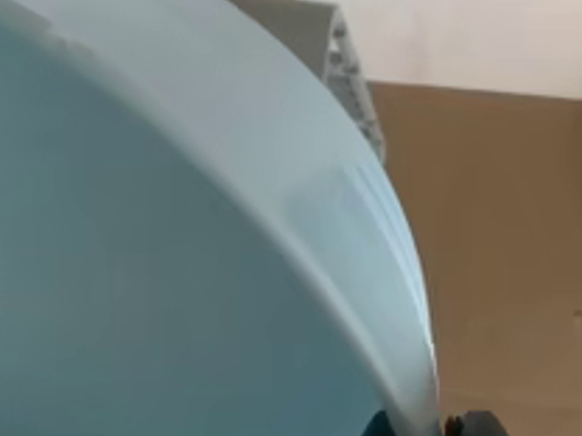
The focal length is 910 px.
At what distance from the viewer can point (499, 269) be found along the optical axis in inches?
46.58

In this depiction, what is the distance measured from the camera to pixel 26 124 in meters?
0.13

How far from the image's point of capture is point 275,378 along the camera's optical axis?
5.35 inches

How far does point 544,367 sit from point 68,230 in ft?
3.58

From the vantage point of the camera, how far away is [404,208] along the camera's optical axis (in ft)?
4.02

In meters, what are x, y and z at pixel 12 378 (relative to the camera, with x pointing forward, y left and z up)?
(0.152, 0.042, -0.025)

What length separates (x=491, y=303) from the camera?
46.43 inches

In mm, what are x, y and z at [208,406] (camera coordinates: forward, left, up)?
(143, 12, -28)

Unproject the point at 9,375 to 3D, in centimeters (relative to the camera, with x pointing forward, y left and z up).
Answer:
(15.2, 4.3, -2.4)

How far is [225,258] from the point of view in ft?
0.43

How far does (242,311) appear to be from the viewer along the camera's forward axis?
0.13 meters

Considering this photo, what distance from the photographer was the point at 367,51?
1131 millimetres

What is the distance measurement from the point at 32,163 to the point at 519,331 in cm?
109.7

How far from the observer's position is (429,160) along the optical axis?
1.23 meters
